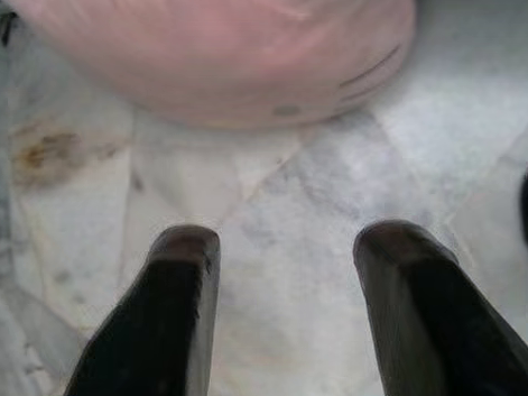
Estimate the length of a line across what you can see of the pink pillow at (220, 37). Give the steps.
Real size ≈ 37.9 cm
Endpoints: (43, 37), (411, 37)
Size in pixels = 411 - 43 = 368 px
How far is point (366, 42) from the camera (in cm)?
41.4
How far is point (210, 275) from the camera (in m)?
0.088
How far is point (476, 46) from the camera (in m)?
0.563
